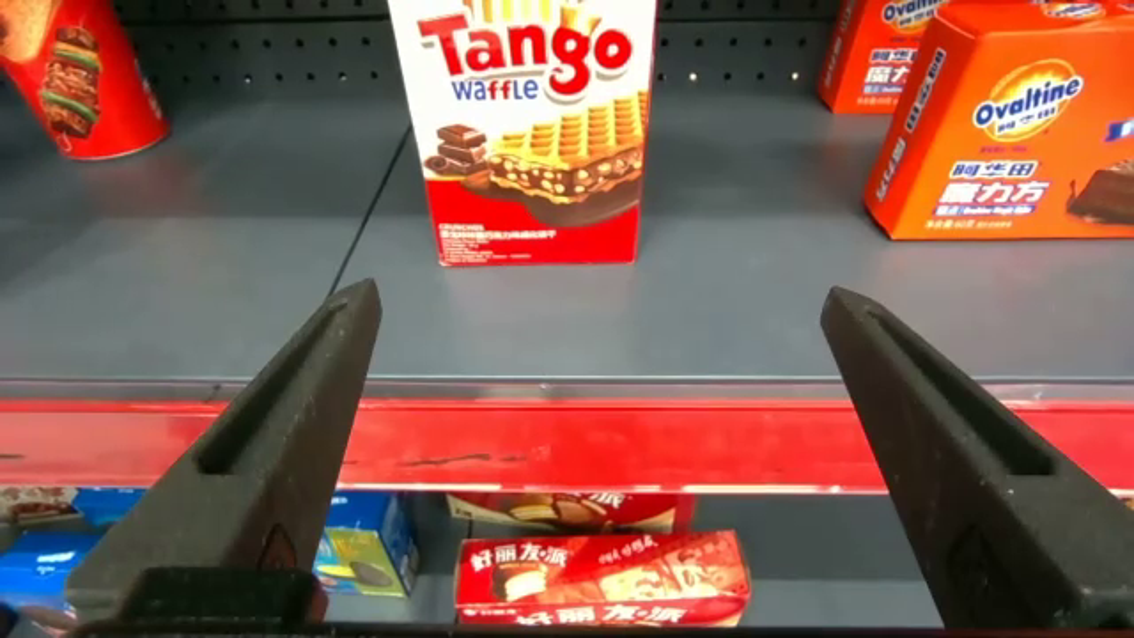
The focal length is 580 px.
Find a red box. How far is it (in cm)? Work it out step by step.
Location: (603, 576)
Edges: (456, 577), (748, 577)
Span in the image = 748 − 456 = 292 px
True span ≈ 25.3 cm
Depth = focal length × true span / span in the image = 580 × 25.3 / 292 = 50.3 cm
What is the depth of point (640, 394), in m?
0.233
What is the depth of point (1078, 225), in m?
0.290
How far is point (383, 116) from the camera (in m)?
0.422
